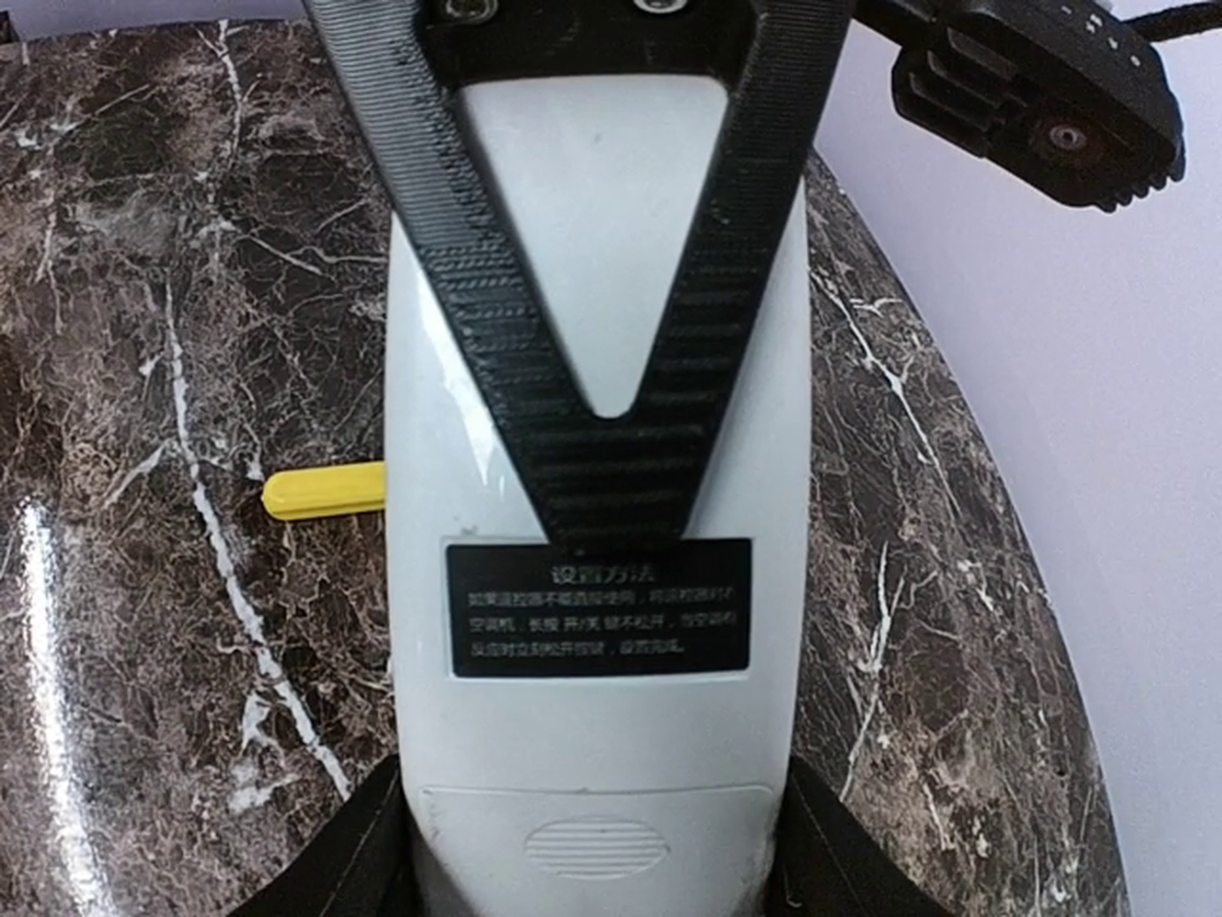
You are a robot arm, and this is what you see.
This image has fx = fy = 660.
[request] Before I go further, how long is the black rectangular label, in centimetres? Roughly is fine. Return JSON.
[reply] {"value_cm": 4}
[request] Distance of the yellow-handled screwdriver from the lens, in centimetres? Roughly is fine. Return JSON.
[reply] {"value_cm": 23}
